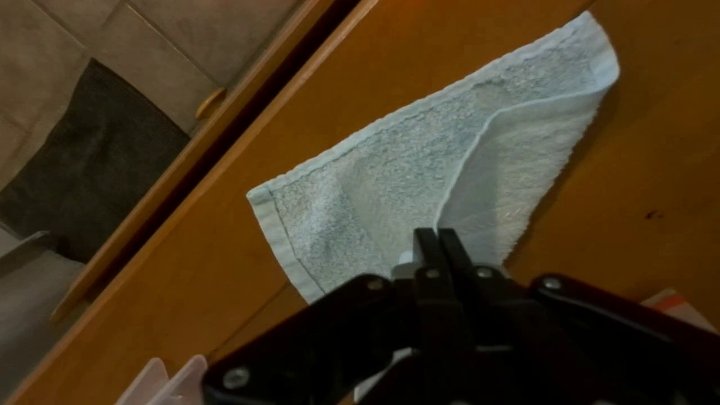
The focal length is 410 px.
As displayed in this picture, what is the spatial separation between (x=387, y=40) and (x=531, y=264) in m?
0.171

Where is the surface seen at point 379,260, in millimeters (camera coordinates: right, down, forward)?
(11, 36, 266)

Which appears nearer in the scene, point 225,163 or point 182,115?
point 225,163

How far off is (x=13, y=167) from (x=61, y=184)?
14.9cm

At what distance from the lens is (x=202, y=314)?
0.295m

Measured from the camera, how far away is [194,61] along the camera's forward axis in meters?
1.088

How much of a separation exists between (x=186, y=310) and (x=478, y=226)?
21.1cm

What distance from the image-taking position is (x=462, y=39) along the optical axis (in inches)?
8.88

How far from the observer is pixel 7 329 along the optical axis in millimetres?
1026

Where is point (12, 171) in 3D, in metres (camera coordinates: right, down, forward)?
(-1.068, -0.103, 1.258)

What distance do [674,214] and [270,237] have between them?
257mm

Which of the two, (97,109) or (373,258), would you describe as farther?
(97,109)

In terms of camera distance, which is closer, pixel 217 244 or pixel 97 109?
pixel 217 244

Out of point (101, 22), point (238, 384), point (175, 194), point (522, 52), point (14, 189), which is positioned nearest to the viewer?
point (238, 384)

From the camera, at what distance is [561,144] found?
0.239 meters

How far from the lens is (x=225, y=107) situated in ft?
1.162

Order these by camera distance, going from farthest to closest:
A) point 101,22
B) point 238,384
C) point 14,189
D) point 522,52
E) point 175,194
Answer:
1. point 14,189
2. point 101,22
3. point 175,194
4. point 522,52
5. point 238,384

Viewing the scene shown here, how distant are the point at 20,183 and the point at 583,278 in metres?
1.561

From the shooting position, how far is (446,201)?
0.814 feet

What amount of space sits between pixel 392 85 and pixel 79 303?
418 mm

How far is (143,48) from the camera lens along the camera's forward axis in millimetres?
1076

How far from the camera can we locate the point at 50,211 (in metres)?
1.291

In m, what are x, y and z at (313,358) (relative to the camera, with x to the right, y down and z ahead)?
(-0.012, 0.035, 0.095)
